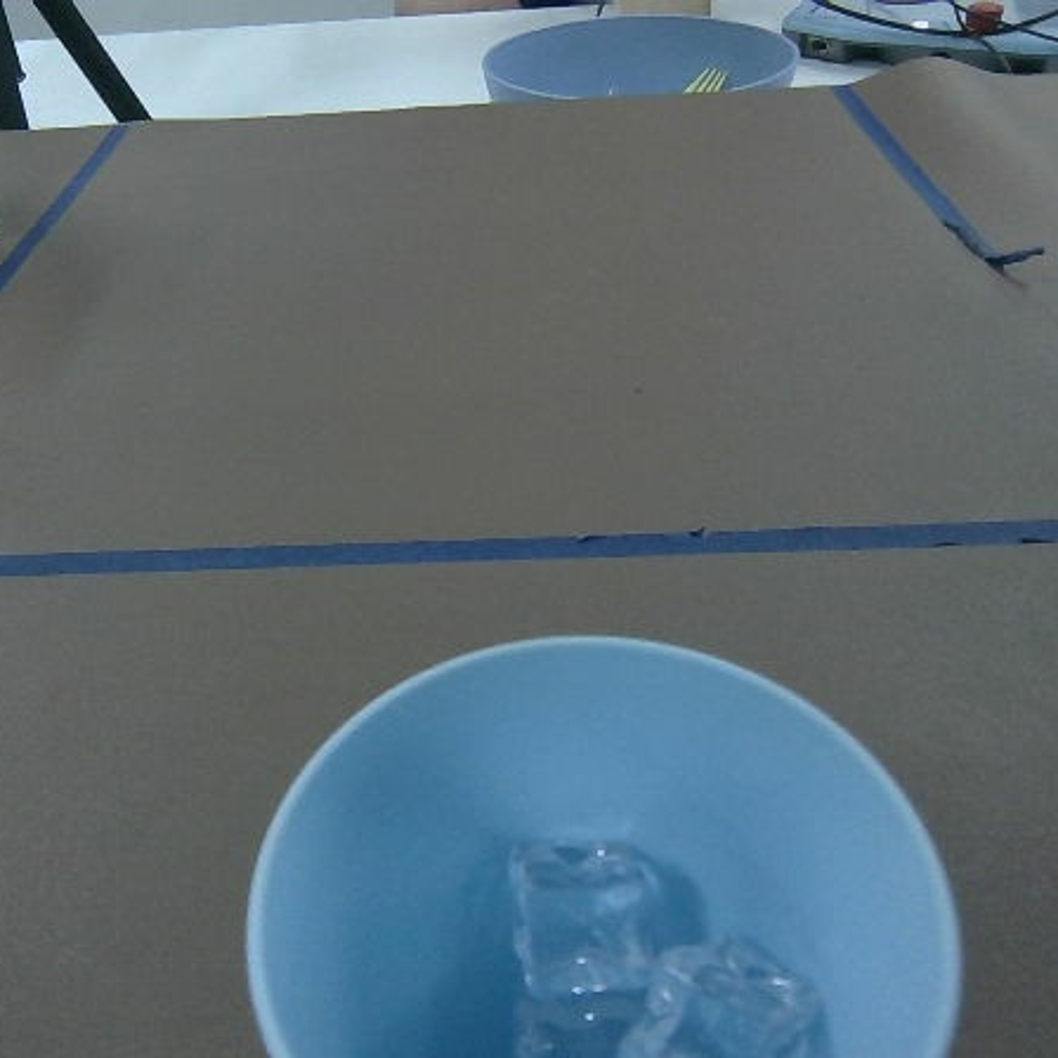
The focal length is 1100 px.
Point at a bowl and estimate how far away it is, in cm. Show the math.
Position in the image: (627, 53)
Edge pixels: (484, 63), (793, 48)
Apparent span = sqrt((793 - 484)^2 + (63 - 48)^2) = 309 px
True span ≈ 19.7 cm
Distance = focal length * true span / apparent span = 1100 * 19.7 / 309 = 70.1 cm
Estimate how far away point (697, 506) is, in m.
0.317
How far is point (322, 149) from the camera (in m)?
0.574
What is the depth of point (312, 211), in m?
0.508
